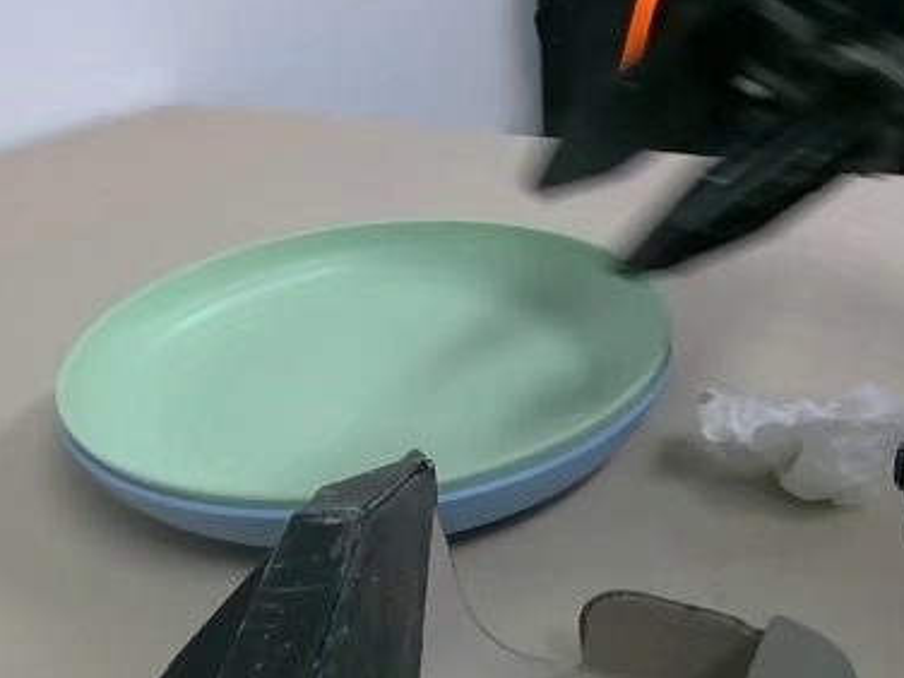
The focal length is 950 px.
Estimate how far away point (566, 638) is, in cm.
21.5
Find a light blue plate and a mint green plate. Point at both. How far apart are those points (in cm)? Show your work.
Light blue plate: pixel (479, 506), depth ≈ 23.5 cm
Mint green plate: pixel (287, 364), depth ≈ 33.0 cm
Gap in the image plane ≈ 8.5 cm
Depth gap = 33.0 - 23.5 = 9.5 cm
Distance = √(gap in the image plane² + depth gap²) = √(8.5² + 9.5²) = 12.7 cm
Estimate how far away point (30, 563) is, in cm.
24.3
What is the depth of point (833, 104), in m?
0.246
